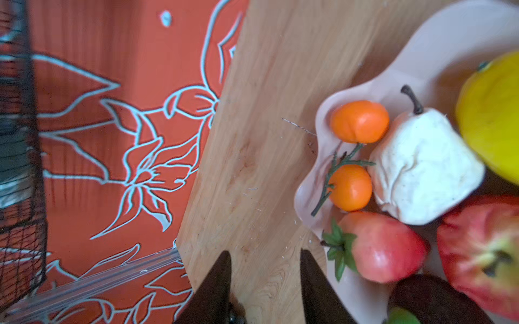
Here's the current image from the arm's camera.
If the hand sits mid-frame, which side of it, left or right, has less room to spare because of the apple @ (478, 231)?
right
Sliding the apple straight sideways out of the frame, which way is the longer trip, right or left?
left
